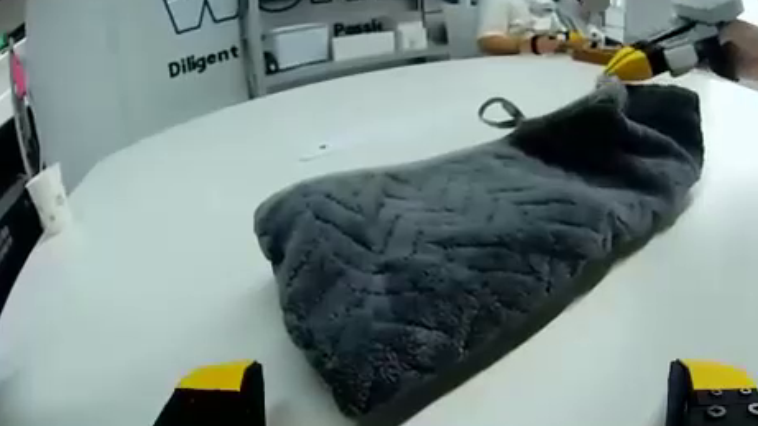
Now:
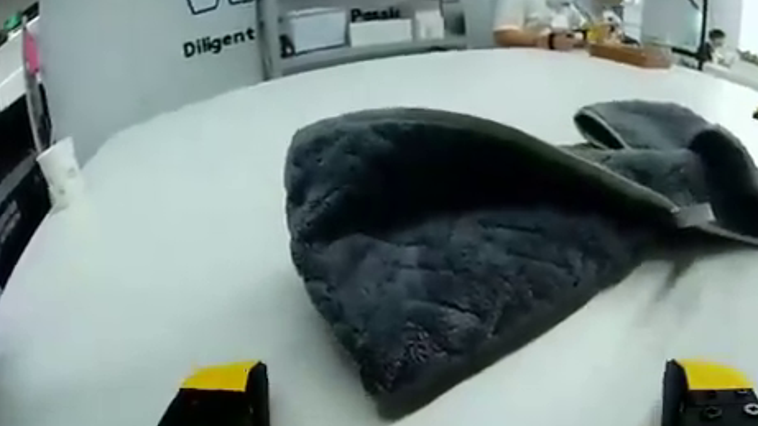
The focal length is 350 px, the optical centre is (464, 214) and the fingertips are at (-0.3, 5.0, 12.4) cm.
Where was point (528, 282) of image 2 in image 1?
[493, 293]
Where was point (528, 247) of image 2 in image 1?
[491, 261]
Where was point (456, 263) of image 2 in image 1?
[420, 283]
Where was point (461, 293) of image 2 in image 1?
[426, 312]
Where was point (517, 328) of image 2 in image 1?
[488, 340]
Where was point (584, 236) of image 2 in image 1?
[550, 240]
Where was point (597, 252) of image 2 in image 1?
[567, 254]
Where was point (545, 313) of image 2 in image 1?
[517, 322]
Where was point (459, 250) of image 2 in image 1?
[422, 270]
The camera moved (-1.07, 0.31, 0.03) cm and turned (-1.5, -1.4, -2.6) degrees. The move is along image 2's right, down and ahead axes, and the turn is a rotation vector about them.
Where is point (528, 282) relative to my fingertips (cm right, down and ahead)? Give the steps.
Same point in image 1: (493, 293)
Lens distortion: too large to triangulate
Depth by eye ≈ 14.4 cm
Right of the camera = (x - centre x) * depth / focal length = (528 - 464) * 14.4 / 350 = 2.6 cm
Down from the camera = (y - centre y) * depth / focal length = (282 - 214) * 14.4 / 350 = 2.8 cm
Offset = (right, down, depth) - fingertips = (2.6, 2.8, 14.4) - (-0.3, 5.0, 12.4) = (2.9, -2.2, 2.0) cm
Between the fingers? no
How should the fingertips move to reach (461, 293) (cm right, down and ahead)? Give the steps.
Same point in image 1: (426, 312)
Lens distortion: small
Without the rotation = (426, 312) rotated by (1.5, 1.4, 2.6) degrees = (431, 300)
Parallax in x = 431 - 461 = -30 px
Pixels from centre = 431 - 464 = -33 px
Depth = (focal length * move right - pixels from centre * move ahead) / parallax = (350 * (-1.07) - (-33) * 0.03) / (-30) = (-374.5 - (-0.99)) / (-30) = -373.51 / (-30) = 12.5 cm
Right of the camera = (x - centre x) * depth / focal length = (461 - 464) * 12.5 / 350 = -0.1 cm
Down from the camera = (y - centre y) * depth / focal length = (293 - 214) * 12.5 / 350 = 2.8 cm
Offset = (right, down, depth) - fingertips = (-0.1, 2.8, 12.5) - (-0.3, 5.0, 12.4) = (0.2, -2.2, 0.1) cm
Between the fingers? no
